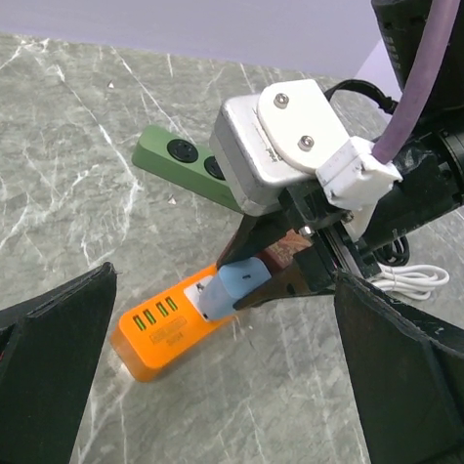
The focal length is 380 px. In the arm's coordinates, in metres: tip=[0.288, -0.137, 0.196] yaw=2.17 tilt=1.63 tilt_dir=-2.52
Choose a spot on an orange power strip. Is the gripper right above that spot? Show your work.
Orange power strip: at (158, 329)
Spot straight below the gripper: (125, 415)
Gap right in the picture ≈ 0.006 m
Gap up in the picture ≈ 0.052 m
Picture right, in the arm's axes = (cos(yaw), sin(yaw)) = (cos(2.17), sin(2.17)) = (-0.564, 0.826)
Picture up, in the arm's axes = (-sin(yaw), cos(yaw)) = (-0.826, -0.564)
Move = gap right · picture right + gap up · picture up = 0.006 · (-0.564, 0.826) + 0.052 · (-0.826, -0.564) = (-0.046, -0.024) m
Target = tip + move = (0.288, -0.137) + (-0.046, -0.024) = (0.242, -0.161) m
Distance to move = √((-0.046)² + (-0.024)²) = 0.052 m
Lined up (within 0.02 m)? 0.052 ≥ 0.02, so no
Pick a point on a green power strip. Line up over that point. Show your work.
Green power strip: at (185, 163)
Spot straight below the gripper: (125, 415)
Gap right in the picture ≈ 0.004 m
Gap up in the picture ≈ 0.253 m
Picture right, in the arm's axes = (cos(yaw), sin(yaw)) = (cos(2.17), sin(2.17)) = (-0.564, 0.826)
Picture up, in the arm's axes = (-sin(yaw), cos(yaw)) = (-0.826, -0.564)
Move = gap right · picture right + gap up · picture up = 0.004 · (-0.564, 0.826) + 0.253 · (-0.826, -0.564) = (-0.211, -0.139) m
Target = tip + move = (0.288, -0.137) + (-0.211, -0.139) = (0.077, -0.276) m
Distance to move = √((-0.211)² + (-0.139)²) = 0.253 m
Lined up before the move (within 0.02 m)? 0.253 ≥ 0.02, so no
